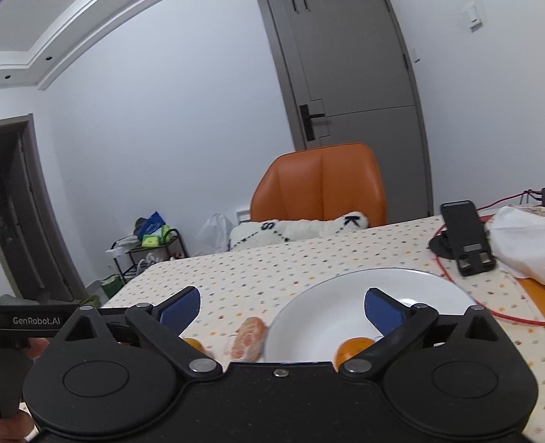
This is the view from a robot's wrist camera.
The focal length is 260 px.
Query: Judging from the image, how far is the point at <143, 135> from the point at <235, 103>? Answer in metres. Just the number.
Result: 0.77
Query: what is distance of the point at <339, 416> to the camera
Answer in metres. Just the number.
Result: 0.04
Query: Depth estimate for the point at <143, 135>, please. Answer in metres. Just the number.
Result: 1.77
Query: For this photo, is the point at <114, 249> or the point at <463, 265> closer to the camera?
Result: point at <463, 265>
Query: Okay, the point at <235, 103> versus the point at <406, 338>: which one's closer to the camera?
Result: point at <406, 338>
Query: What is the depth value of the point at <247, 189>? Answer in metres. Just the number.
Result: 1.78
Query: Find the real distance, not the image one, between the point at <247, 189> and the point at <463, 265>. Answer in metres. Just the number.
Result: 1.59
